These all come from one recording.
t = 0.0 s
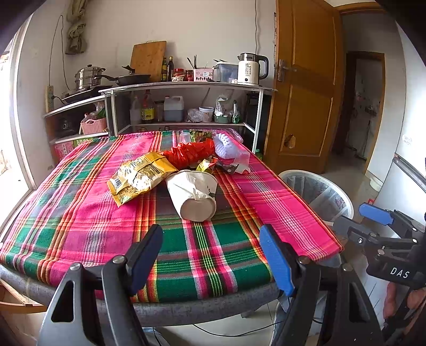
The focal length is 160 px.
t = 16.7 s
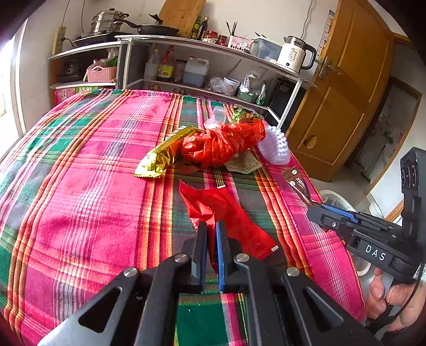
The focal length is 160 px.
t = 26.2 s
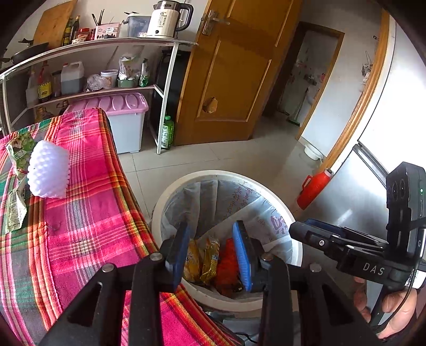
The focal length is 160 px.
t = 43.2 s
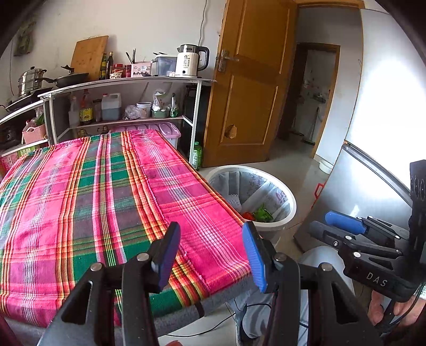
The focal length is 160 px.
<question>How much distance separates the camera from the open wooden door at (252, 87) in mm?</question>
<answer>1149 millimeters</answer>
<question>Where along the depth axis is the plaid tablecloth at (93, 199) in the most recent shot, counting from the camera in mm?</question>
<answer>229 millimeters</answer>
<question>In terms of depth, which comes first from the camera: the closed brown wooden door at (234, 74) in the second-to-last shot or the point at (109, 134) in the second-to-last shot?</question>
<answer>the point at (109, 134) in the second-to-last shot</answer>
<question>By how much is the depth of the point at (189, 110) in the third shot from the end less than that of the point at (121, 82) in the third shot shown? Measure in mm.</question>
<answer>445 millimeters</answer>
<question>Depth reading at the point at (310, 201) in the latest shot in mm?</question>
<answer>1244 millimeters</answer>
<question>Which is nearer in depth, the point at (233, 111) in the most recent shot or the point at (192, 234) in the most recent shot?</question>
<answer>the point at (192, 234) in the most recent shot</answer>
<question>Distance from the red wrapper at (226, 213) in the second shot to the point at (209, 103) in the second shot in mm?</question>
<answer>367 millimeters</answer>
